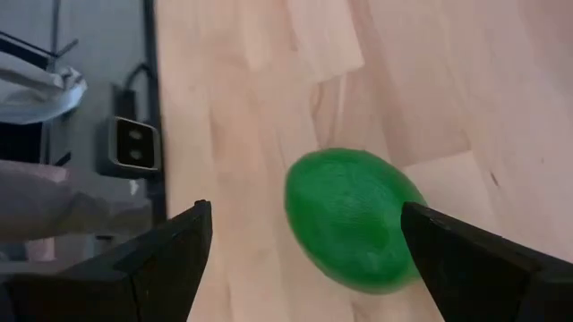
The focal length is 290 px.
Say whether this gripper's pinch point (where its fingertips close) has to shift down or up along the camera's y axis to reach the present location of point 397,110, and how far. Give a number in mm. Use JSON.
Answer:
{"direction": "up", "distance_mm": 54}

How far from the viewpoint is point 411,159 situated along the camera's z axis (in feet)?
0.61

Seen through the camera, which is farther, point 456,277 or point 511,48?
point 511,48

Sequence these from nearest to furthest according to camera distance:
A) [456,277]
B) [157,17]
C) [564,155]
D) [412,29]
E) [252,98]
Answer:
[456,277] → [564,155] → [412,29] → [252,98] → [157,17]

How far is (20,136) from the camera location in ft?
5.71

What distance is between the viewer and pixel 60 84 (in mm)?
1851

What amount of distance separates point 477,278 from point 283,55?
211mm

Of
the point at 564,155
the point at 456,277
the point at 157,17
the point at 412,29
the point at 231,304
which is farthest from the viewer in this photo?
the point at 157,17

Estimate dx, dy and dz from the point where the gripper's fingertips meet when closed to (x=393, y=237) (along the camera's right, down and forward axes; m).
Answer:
(0.039, 0.015, 0.021)

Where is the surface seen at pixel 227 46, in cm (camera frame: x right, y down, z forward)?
(-5.2, -10.8, 26.7)

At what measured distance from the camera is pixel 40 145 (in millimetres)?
1826

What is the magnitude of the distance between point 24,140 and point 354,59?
7.395 ft

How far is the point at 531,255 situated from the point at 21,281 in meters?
0.10

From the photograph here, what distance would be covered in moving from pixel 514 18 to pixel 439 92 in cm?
5.9

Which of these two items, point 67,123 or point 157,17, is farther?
point 67,123

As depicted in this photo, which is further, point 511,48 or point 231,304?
point 231,304

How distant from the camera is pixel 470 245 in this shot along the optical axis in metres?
0.07

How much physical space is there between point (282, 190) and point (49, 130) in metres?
2.28

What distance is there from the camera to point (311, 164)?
0.15 meters

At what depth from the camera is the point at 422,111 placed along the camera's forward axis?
187mm

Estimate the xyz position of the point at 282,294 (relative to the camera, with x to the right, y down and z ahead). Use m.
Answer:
(-0.001, 0.093, 0.206)

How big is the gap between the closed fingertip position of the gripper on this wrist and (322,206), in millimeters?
34

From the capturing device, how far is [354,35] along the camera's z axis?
0.707 ft

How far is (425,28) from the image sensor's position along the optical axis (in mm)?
195

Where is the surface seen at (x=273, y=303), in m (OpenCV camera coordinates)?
(-0.008, 0.101, 0.207)

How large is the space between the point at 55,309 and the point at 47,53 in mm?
2666

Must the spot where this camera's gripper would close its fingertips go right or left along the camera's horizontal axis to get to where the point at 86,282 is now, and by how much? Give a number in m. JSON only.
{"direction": "left", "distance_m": 0.043}
